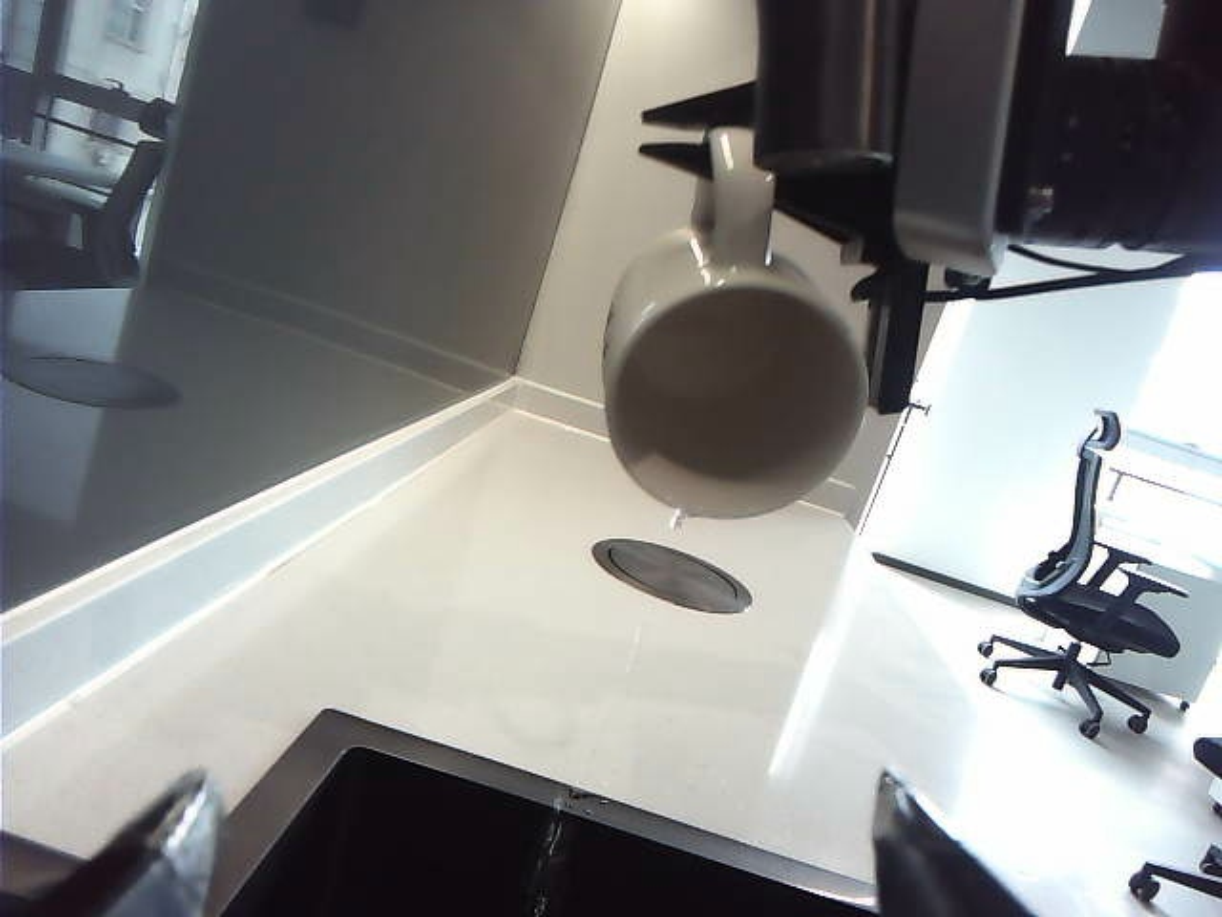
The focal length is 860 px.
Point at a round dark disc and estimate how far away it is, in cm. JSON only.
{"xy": [669, 574], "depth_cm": 85.4}
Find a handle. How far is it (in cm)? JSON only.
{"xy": [736, 178], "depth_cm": 27.8}
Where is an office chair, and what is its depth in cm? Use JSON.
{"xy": [1079, 600], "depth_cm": 309.0}
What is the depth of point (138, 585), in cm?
45.3
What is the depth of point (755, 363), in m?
0.298
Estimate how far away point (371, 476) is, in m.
0.781
